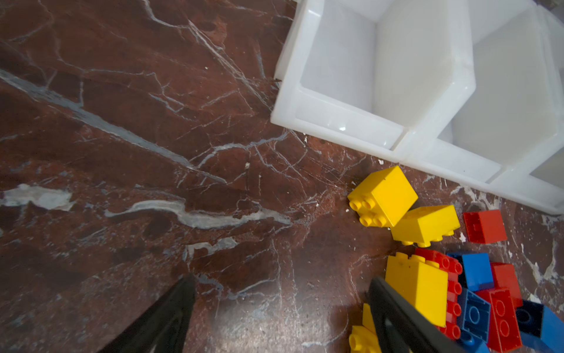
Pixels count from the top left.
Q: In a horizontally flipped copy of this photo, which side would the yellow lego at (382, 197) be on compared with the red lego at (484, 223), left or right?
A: right
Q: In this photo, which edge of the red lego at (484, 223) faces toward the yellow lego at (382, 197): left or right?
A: left
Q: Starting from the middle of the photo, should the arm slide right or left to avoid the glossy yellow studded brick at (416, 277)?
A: left
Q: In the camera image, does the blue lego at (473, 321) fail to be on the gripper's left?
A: yes
